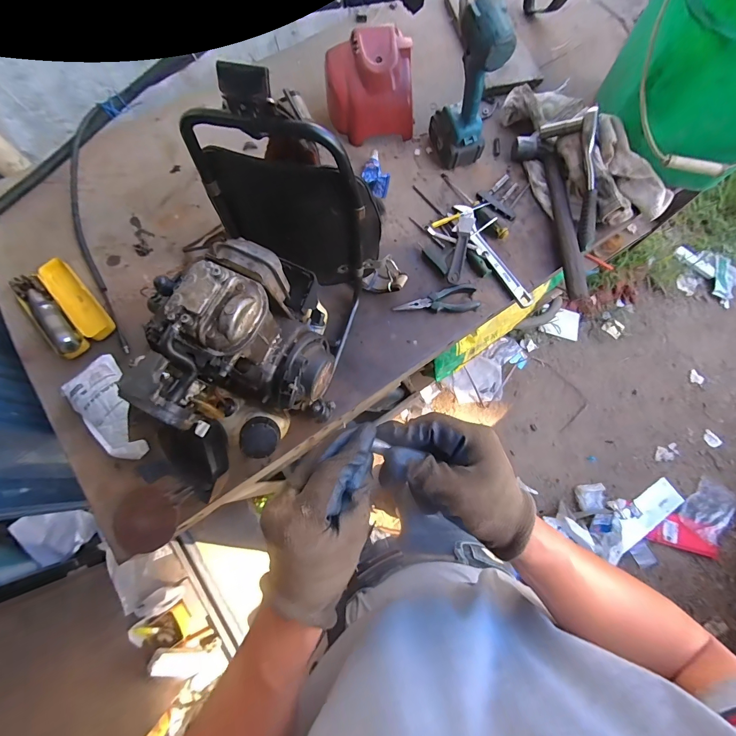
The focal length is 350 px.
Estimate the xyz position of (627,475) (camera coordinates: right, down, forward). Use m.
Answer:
(1.020, 0.421, 1.379)

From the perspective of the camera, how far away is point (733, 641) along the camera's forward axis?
3.841 ft

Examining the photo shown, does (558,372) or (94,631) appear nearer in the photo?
(94,631)

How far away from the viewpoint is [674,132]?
630mm

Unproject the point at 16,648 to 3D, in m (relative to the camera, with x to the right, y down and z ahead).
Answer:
(-0.760, 0.606, 0.758)

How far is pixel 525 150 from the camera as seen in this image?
71.6 cm

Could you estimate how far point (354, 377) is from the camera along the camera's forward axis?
2.017 ft

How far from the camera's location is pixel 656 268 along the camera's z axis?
161.1 centimetres

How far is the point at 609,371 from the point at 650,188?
997 millimetres

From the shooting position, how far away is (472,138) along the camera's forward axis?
2.266 ft

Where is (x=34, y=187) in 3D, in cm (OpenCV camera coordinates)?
(-67.4, -36.5, 70.8)

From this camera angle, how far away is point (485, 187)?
2.406ft

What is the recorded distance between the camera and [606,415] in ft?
4.76

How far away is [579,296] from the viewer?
2.128 feet

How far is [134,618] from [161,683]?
0.19m

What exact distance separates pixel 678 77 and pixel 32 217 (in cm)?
120.6

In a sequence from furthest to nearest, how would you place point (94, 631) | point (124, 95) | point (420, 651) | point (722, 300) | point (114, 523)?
point (722, 300), point (94, 631), point (124, 95), point (114, 523), point (420, 651)

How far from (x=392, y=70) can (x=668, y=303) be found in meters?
1.66

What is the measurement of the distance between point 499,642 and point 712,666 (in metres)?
0.17

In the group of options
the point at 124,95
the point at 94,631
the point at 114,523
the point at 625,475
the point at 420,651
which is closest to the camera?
the point at 420,651

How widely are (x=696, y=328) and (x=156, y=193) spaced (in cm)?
212.4

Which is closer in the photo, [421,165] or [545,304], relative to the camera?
[421,165]

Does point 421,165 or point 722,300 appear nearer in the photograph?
point 421,165
